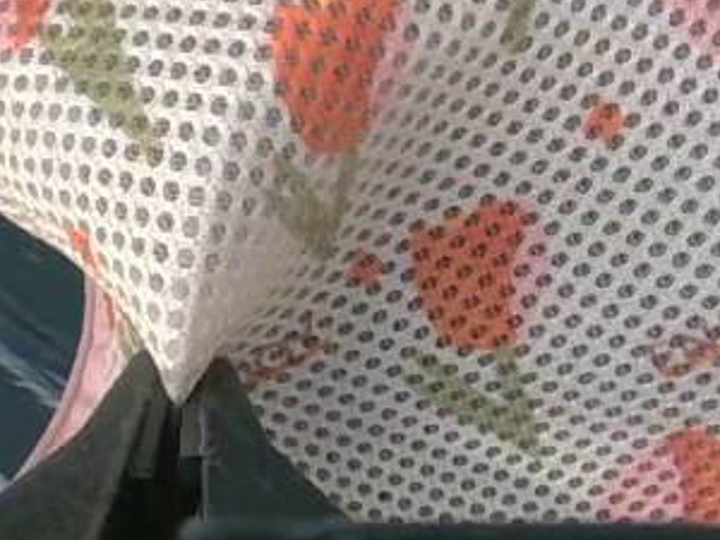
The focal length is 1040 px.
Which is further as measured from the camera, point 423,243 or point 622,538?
point 423,243

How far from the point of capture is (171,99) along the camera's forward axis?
0.124m

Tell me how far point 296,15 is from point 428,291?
46 millimetres

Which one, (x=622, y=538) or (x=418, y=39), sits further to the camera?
(x=418, y=39)

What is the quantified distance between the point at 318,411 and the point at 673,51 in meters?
0.069

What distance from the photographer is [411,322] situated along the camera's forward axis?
15.2 cm

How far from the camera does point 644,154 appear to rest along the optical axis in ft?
0.472

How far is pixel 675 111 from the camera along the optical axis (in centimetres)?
14.2

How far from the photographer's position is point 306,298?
0.479 ft

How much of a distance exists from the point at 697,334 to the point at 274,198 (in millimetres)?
66

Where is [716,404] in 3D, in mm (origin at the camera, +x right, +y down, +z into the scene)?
(51, 19, 159)

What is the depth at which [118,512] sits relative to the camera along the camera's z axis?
8.6cm

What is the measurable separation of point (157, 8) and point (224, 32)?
0.033 ft

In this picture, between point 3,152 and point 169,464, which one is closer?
point 169,464

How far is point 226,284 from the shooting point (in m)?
0.127

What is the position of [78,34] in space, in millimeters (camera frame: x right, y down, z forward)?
(-36, -30, 129)

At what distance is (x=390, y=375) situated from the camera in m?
0.154

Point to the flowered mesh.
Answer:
(536, 87)
